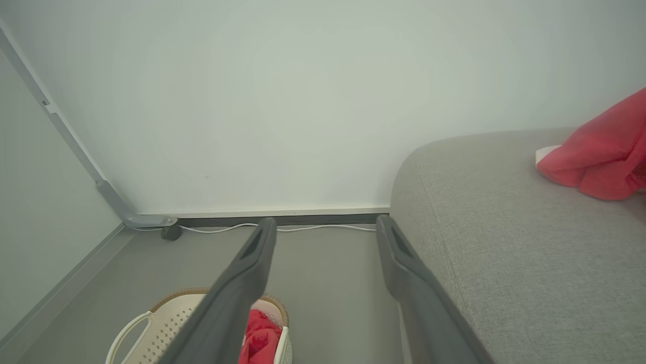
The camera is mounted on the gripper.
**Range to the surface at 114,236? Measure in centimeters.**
about 87.0 cm

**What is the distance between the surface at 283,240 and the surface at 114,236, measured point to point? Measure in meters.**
about 0.621 m

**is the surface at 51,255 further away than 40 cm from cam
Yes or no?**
yes

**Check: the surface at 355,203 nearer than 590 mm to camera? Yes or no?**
no

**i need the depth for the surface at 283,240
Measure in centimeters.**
about 81.4 cm

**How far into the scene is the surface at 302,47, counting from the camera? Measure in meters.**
about 0.540 m

